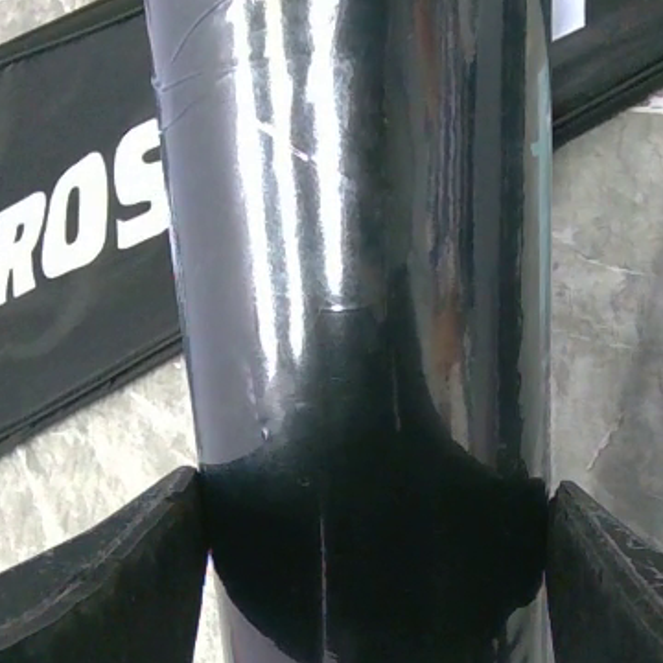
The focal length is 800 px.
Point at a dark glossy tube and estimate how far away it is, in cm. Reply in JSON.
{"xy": [352, 80], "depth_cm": 10.5}
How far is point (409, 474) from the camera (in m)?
0.12
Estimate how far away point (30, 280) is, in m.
0.38
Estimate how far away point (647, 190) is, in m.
0.25
